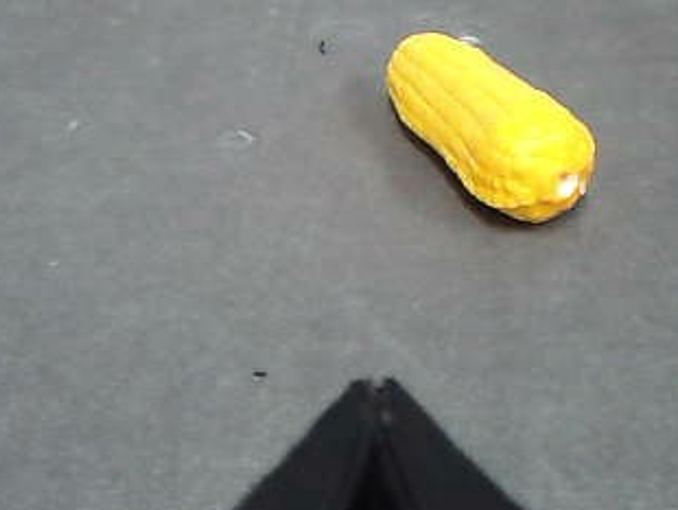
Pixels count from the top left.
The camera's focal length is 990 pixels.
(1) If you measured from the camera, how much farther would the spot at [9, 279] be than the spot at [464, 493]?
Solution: 25.5 centimetres
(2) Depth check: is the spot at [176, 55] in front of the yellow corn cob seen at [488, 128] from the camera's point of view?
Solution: Nope
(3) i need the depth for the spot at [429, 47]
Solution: 42.4 centimetres
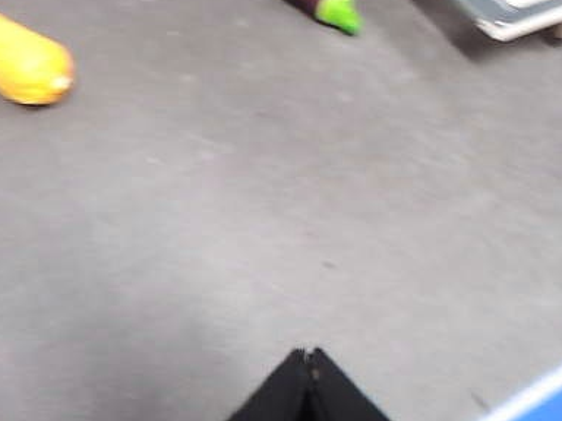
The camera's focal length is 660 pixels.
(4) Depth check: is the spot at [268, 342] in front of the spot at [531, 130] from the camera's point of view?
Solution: Yep
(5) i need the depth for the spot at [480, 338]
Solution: 37.3 centimetres
